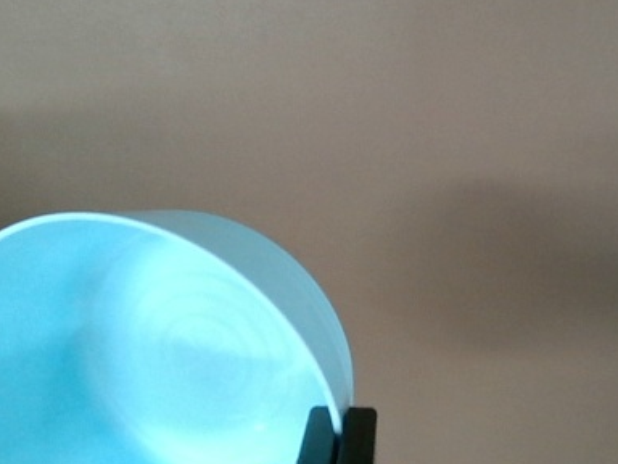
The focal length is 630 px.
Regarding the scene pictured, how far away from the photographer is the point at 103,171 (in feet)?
1.638

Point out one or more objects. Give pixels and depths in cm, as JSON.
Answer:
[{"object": "light blue bowl", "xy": [127, 379], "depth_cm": 21.3}]

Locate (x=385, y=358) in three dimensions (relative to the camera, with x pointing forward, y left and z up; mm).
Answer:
(482, -60, -98)

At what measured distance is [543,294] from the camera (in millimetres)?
433

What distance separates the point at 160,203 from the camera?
49.4cm

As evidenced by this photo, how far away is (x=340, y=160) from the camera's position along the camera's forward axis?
17.51 inches

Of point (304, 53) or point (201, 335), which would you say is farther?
point (304, 53)

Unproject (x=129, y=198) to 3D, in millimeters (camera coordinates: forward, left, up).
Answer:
(501, 137, 26)

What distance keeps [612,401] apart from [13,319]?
41.2 cm

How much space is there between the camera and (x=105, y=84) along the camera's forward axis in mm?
477

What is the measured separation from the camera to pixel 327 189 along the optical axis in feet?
1.488

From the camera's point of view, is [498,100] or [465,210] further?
[465,210]

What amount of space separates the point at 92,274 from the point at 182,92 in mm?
282

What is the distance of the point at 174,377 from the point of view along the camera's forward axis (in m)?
0.211

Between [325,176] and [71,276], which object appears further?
[325,176]

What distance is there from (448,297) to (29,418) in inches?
12.40

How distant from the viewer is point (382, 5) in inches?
15.99

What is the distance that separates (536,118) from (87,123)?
0.330m
